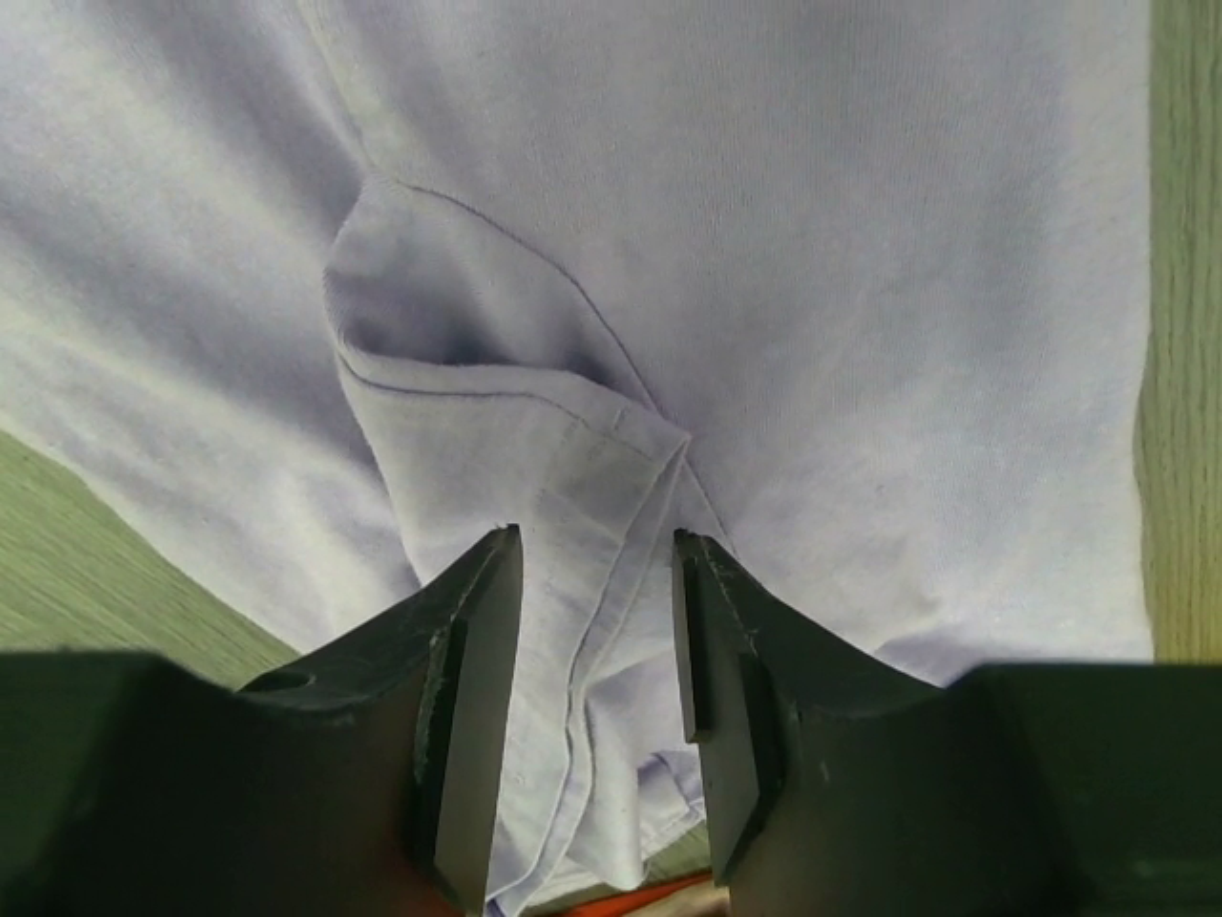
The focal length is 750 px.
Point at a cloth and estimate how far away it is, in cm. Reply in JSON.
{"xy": [375, 281], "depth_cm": 13.1}
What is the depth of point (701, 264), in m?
0.140
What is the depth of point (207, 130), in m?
0.116
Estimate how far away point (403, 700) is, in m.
0.067
